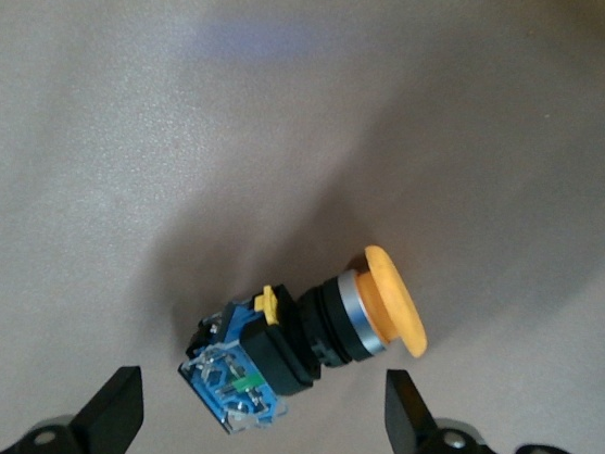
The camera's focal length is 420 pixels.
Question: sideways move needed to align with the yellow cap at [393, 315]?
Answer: Right by 4.0 centimetres.

